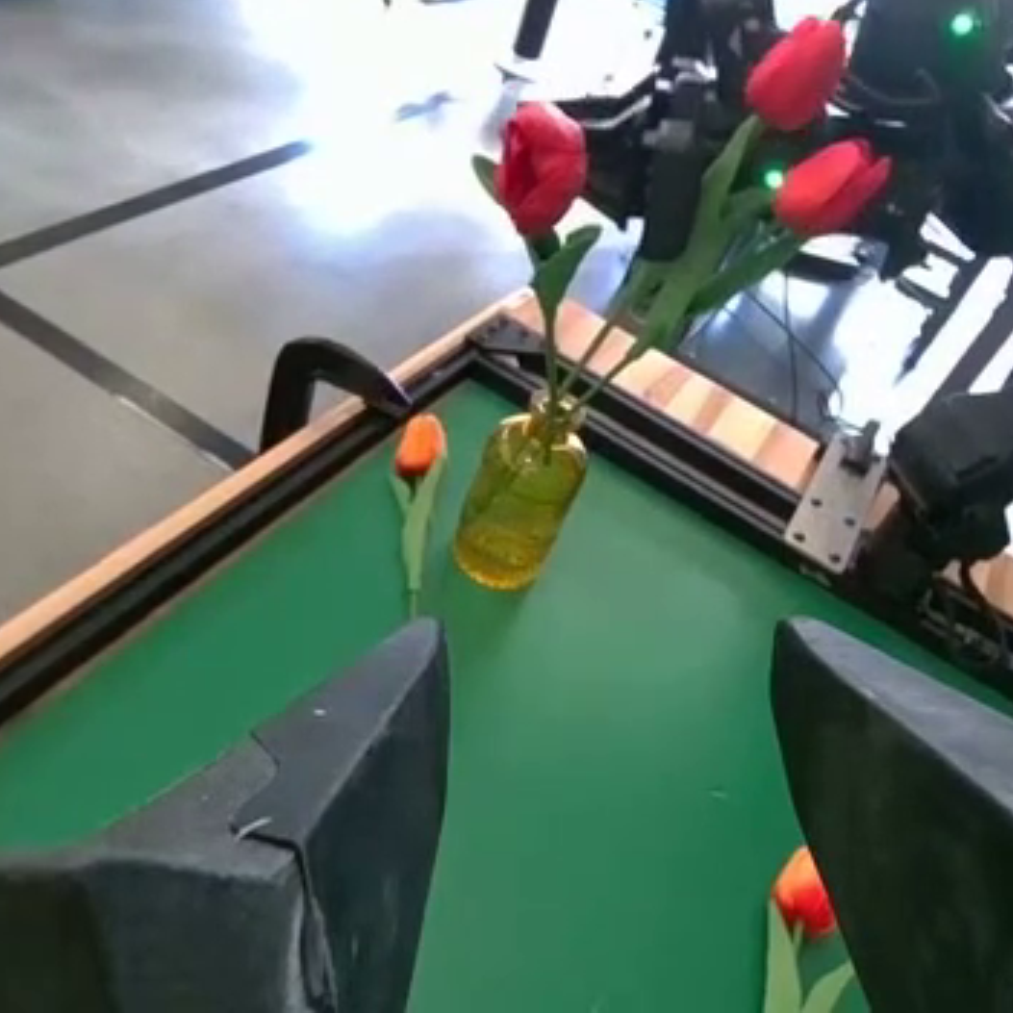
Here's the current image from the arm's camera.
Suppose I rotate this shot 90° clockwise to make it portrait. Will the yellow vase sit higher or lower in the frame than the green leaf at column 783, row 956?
higher
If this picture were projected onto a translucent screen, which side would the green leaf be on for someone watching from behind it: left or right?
left
